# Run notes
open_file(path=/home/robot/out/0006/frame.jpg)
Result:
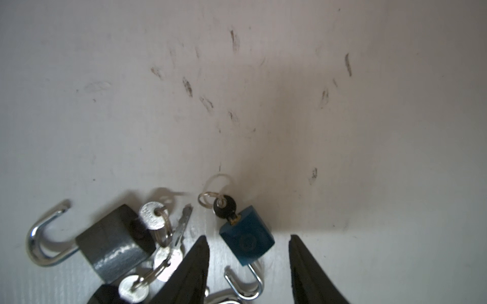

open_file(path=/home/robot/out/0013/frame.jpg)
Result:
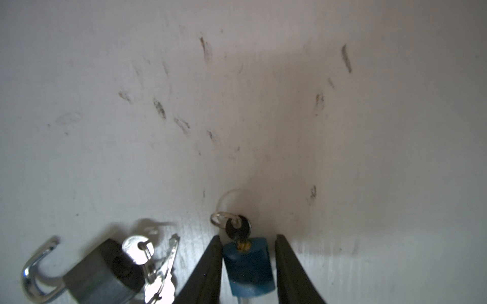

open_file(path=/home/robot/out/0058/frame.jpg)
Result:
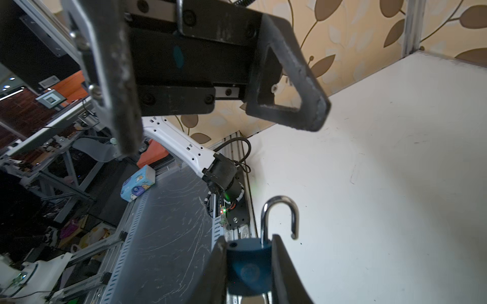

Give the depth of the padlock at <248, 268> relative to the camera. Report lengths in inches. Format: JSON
{"result_in": 2.9}
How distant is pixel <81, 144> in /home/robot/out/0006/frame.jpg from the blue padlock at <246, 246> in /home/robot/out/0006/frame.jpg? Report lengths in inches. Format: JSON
{"result_in": 4.4}
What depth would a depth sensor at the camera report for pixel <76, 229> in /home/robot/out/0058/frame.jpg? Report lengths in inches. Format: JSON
{"result_in": 72.7}
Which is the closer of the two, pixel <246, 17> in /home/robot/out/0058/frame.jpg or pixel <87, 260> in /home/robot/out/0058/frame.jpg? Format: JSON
{"result": "pixel <246, 17> in /home/robot/out/0058/frame.jpg"}
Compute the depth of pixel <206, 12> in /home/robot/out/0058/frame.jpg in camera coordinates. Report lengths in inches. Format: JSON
{"result_in": 3.9}
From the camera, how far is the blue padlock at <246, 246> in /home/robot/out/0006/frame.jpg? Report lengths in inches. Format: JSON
{"result_in": 3.9}
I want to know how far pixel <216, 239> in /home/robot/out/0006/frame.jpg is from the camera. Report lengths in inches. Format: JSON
{"result_in": 4.3}
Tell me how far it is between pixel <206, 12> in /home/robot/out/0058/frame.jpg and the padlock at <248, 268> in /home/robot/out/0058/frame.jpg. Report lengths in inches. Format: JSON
{"result_in": 5.0}
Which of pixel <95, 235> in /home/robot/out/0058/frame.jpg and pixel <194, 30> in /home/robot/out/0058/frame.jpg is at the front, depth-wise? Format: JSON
{"result": "pixel <194, 30> in /home/robot/out/0058/frame.jpg"}
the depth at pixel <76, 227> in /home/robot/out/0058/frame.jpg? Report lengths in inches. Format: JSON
{"result_in": 73.1}
